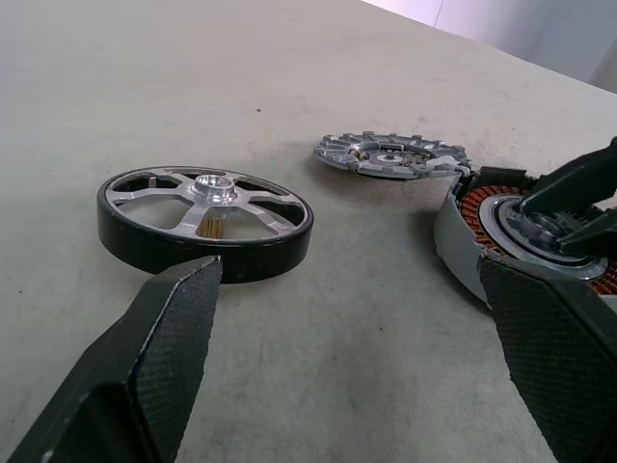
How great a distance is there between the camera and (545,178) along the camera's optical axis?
0.18 meters

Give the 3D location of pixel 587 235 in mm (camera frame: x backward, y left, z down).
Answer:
(-161, -120, 0)

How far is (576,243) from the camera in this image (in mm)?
163

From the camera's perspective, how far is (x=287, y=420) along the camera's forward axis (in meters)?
0.12

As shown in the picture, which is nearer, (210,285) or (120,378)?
(120,378)

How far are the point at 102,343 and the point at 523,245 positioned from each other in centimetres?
17.0

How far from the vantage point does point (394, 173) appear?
19.7cm

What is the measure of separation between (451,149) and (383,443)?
0.572 ft

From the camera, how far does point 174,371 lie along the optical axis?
0.07 metres

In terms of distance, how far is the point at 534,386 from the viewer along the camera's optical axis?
0.08 metres

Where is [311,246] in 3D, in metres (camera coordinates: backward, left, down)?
(-0.178, -0.001, 0.005)

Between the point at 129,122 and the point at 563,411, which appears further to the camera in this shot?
the point at 129,122

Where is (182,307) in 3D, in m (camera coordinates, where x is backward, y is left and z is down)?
(-0.073, 0.025, 0.014)

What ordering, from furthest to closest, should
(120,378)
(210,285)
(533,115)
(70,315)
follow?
(533,115) → (70,315) → (210,285) → (120,378)

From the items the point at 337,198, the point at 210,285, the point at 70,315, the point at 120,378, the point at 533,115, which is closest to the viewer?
the point at 120,378

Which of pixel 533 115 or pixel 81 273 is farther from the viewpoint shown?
pixel 533 115

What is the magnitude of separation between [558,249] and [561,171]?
40 millimetres

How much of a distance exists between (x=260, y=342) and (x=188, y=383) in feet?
0.19

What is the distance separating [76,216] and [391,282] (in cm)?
14.3

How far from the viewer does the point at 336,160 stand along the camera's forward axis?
21.0 centimetres

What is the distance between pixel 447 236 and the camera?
0.577 ft

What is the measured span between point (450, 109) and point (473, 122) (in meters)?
0.03

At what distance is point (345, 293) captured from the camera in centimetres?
15.9
